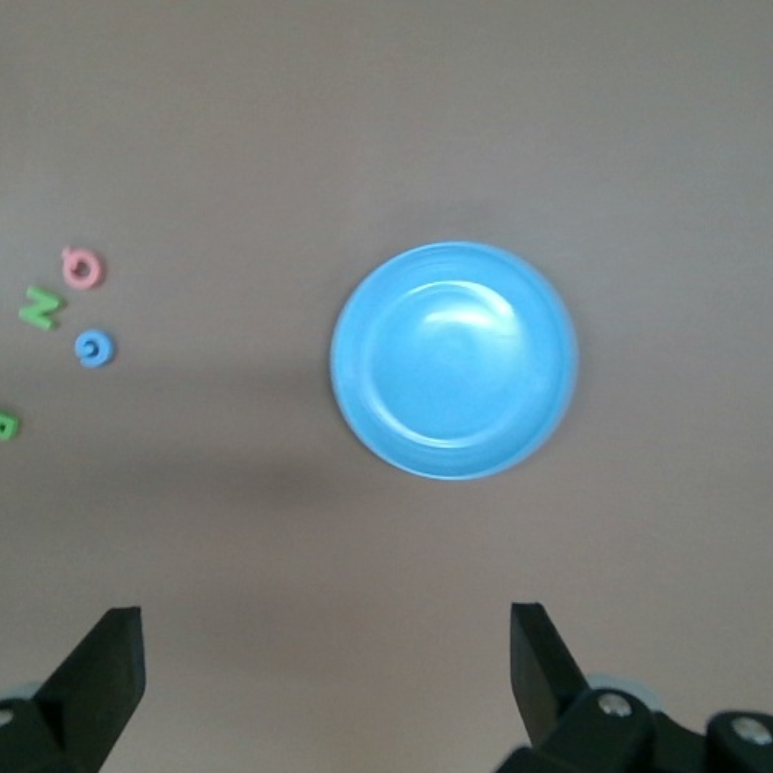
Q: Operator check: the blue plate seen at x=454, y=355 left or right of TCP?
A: Right.
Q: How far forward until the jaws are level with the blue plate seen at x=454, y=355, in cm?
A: 37.6 cm.
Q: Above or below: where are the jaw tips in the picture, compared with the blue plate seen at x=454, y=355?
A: Below.
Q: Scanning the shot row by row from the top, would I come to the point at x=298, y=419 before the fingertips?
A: Yes.
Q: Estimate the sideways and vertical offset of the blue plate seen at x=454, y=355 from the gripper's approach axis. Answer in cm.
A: 8.9 cm right, then 4.6 cm up.
